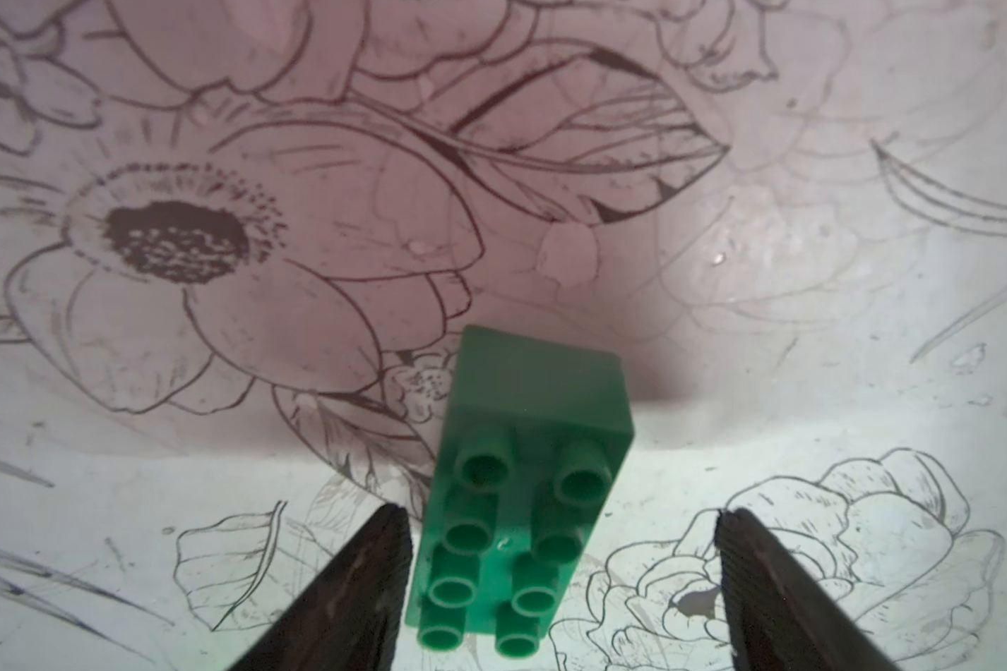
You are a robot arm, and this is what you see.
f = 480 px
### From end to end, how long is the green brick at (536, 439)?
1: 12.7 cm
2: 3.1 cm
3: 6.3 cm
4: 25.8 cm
3: 6.3 cm

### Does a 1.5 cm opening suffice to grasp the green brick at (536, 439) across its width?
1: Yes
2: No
2: No

